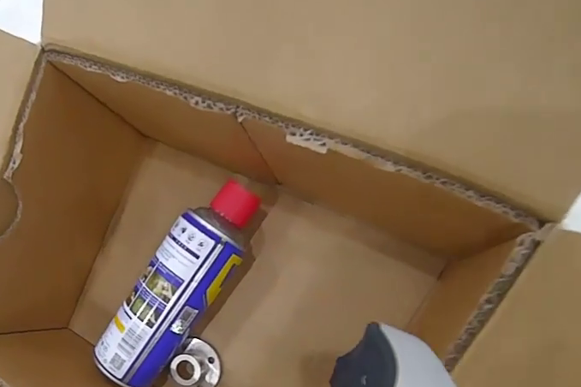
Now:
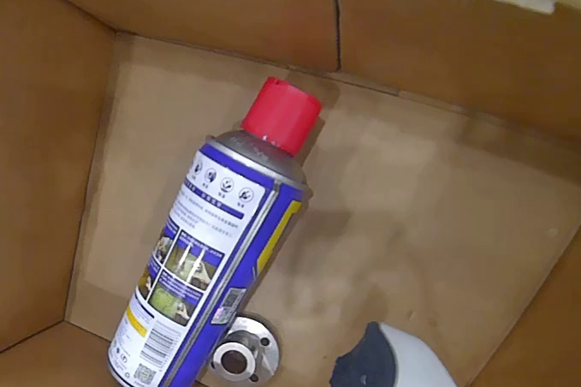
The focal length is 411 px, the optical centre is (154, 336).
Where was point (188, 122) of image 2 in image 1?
[178, 198]
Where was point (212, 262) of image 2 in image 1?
[176, 285]
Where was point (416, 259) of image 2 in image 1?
[319, 313]
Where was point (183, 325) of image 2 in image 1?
[150, 327]
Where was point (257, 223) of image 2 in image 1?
[207, 263]
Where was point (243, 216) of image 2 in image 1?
[199, 257]
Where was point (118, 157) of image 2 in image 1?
[131, 215]
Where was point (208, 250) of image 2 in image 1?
[174, 276]
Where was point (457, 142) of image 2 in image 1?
[350, 238]
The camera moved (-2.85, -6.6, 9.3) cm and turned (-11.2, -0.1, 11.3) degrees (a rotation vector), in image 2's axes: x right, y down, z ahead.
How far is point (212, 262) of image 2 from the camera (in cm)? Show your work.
Match in image 1: (176, 285)
Lens distortion: small
With the camera's turn undone = (176, 285) rotated by (11.2, 0.1, -11.3) degrees = (159, 197)
Shift in y = 197 − 262 = -65 px
Pixels from centre = 197 − 336 = -139 px
Depth = (focal length × move down − pixels from centre × move ahead) ÷ shift = (411 × (-6.6) − (-139) × 9.3) ÷ (-65) = (-2712.6 − (-1292.7)) ÷ (-65) = -1419.9 ÷ (-65) = 21.8 cm
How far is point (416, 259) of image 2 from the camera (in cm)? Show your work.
Match in image 1: (319, 313)
Lens distortion: too large to triangulate
Estimated depth ≈ 23.2 cm
